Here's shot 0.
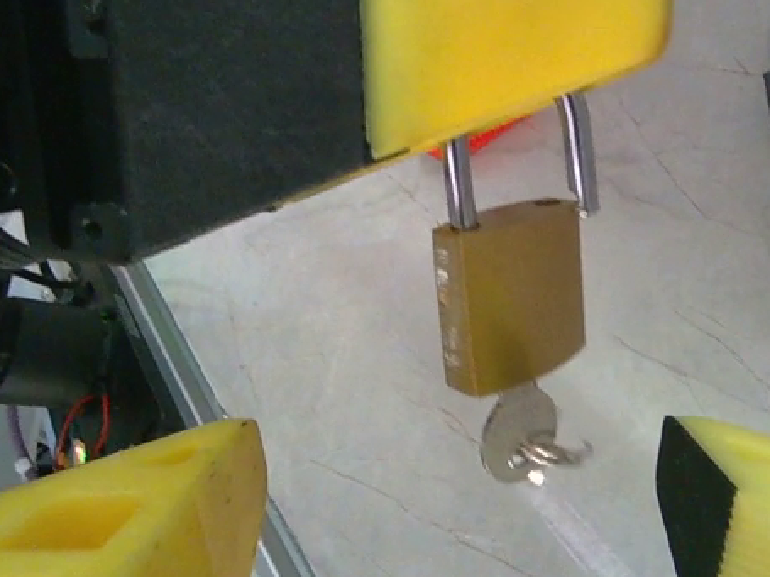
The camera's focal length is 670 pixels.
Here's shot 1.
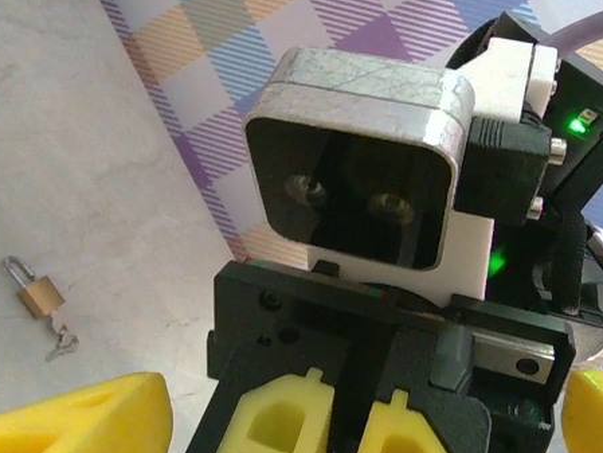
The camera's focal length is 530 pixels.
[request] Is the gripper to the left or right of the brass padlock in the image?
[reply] right
